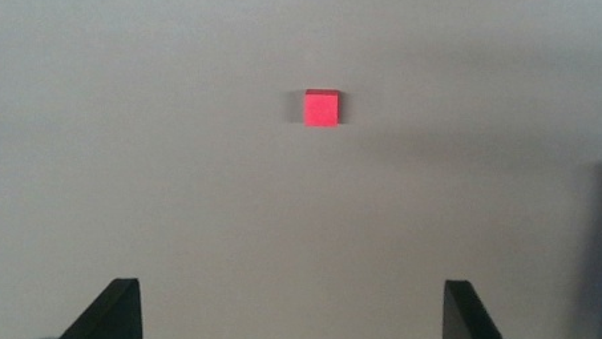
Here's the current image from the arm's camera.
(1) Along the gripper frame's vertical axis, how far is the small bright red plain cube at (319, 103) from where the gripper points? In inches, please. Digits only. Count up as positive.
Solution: 1.8
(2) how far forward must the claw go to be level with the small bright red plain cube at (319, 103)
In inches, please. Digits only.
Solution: 15.4
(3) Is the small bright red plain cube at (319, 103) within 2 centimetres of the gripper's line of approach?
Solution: no
